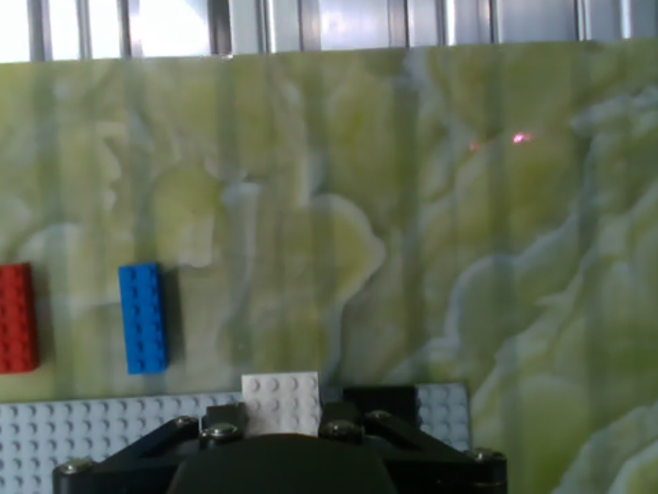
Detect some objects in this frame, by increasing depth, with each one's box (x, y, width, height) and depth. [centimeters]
1. blue lego brick: [118, 263, 49, 112], 26.8 cm
2. black lego brick: [343, 386, 75, 41], 27.6 cm

